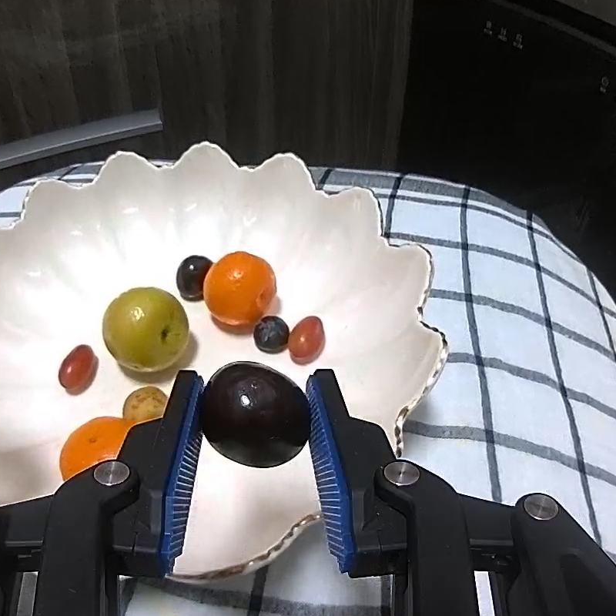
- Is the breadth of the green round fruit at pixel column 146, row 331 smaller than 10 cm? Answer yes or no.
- yes
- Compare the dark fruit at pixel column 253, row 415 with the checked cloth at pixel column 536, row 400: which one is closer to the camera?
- Of the dark fruit at pixel column 253, row 415 and the checked cloth at pixel column 536, row 400, nearest the camera position is the dark fruit.
